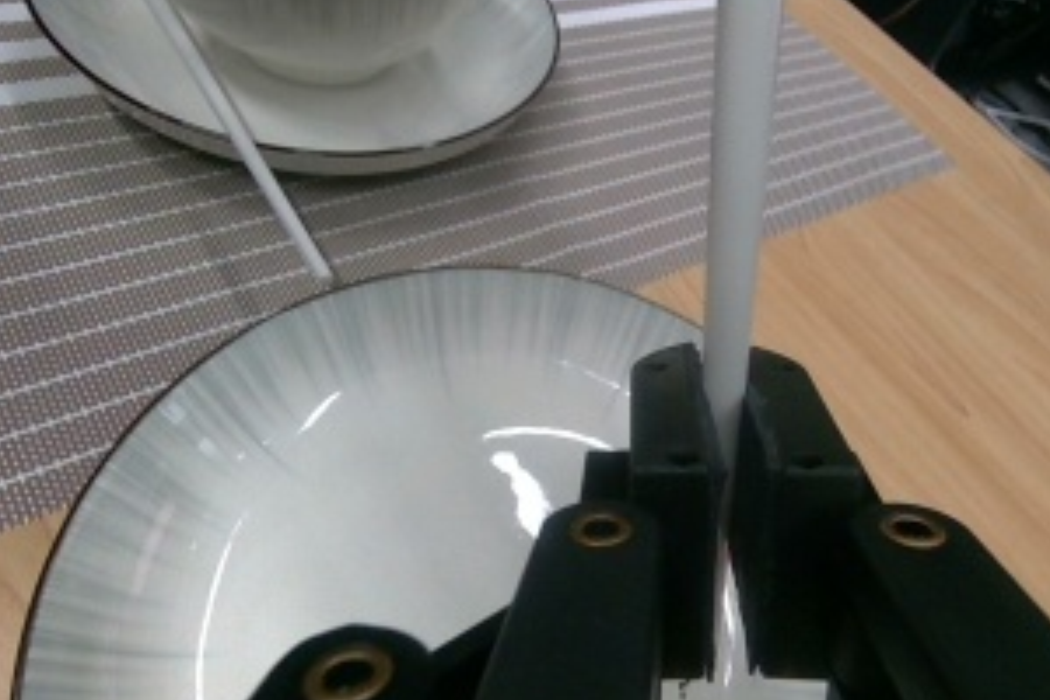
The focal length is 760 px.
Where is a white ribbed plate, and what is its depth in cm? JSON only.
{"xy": [323, 491], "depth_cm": 18.7}
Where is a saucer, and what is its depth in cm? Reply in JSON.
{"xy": [407, 120], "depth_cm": 28.5}
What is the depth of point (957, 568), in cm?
6.5
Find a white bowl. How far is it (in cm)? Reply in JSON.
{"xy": [323, 19], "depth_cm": 23.3}
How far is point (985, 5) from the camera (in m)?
1.52
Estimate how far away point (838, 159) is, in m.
0.36
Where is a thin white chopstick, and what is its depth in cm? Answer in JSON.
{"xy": [236, 134], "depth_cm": 21.8}
